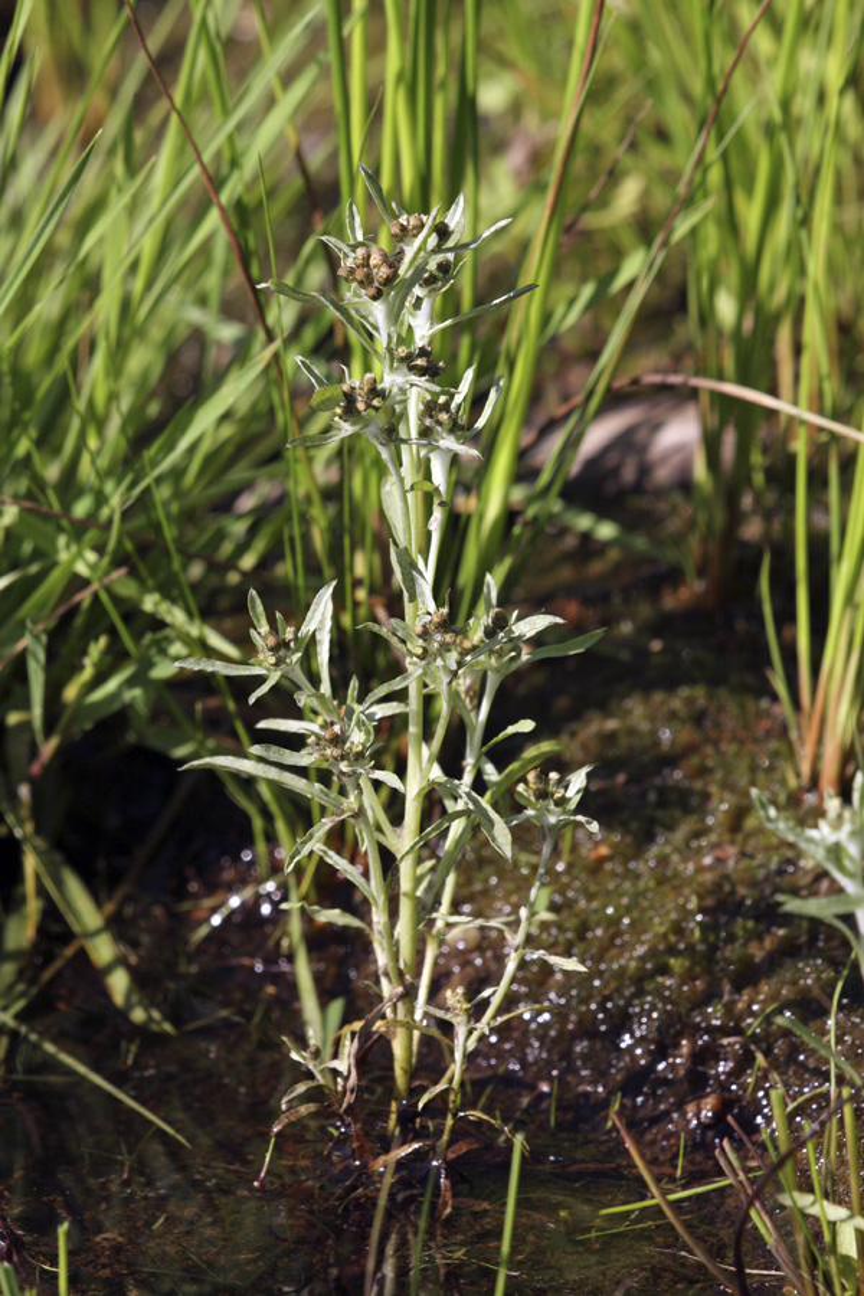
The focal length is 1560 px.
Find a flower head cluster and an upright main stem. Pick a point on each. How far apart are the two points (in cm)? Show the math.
Flower head cluster: at (552, 799), depth ≈ 31.0 cm
Upright main stem: at (411, 798), depth ≈ 30.6 cm
Offset across the image ≈ 2.8 cm
Depth offset = 31.0 − 30.6 = 0.4 cm
Straight-line distance = √(offset across the image² + depth offset²) = √(2.8² + 0.4²) = 2.8 cm
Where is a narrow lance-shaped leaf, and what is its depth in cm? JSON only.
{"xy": [329, 915], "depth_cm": 32.3}
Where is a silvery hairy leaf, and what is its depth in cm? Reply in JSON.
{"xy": [271, 776], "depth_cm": 30.6}
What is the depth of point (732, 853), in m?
0.380
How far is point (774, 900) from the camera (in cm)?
36.7
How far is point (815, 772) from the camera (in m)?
0.387
